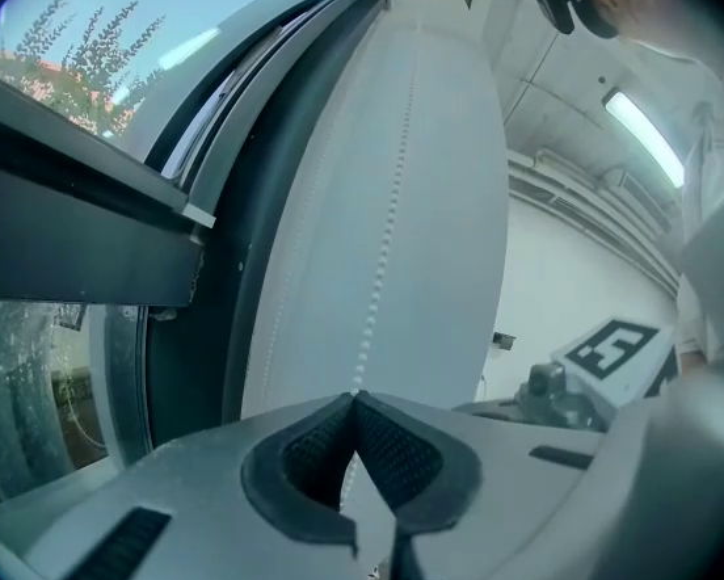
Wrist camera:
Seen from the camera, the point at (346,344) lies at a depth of 18 centimeters.
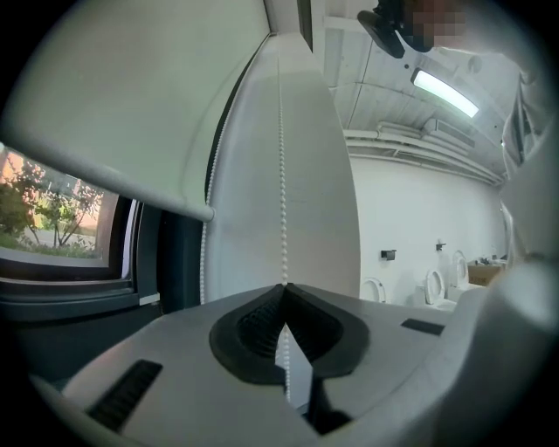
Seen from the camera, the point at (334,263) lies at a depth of 15 centimeters.
